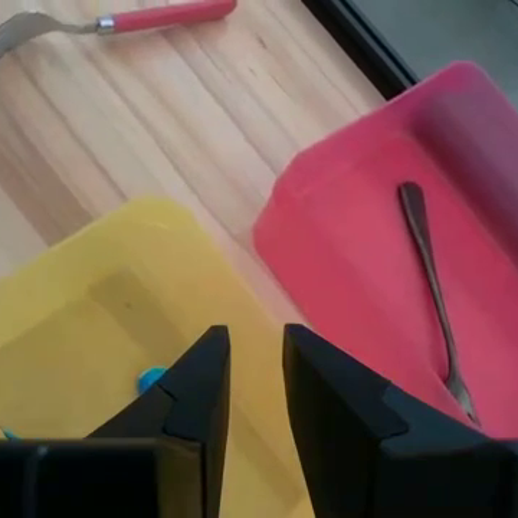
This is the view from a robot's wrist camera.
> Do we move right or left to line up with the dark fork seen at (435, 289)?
right
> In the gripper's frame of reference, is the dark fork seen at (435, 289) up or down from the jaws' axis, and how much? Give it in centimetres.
down 6.9
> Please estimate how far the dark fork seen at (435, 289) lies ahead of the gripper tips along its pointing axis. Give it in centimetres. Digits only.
18.3
